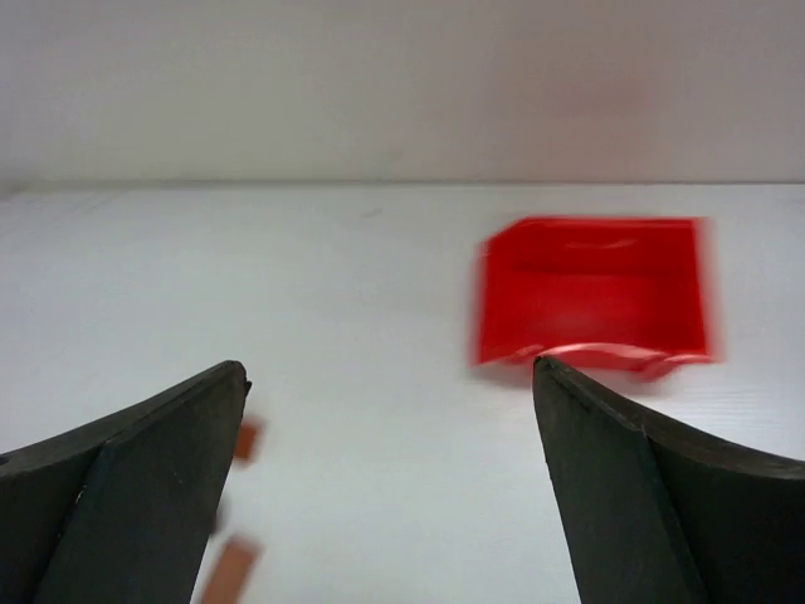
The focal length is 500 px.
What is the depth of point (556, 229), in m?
0.429
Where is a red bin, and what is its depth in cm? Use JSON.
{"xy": [589, 290], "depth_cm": 46.4}
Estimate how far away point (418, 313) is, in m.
0.489
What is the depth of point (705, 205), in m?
0.473
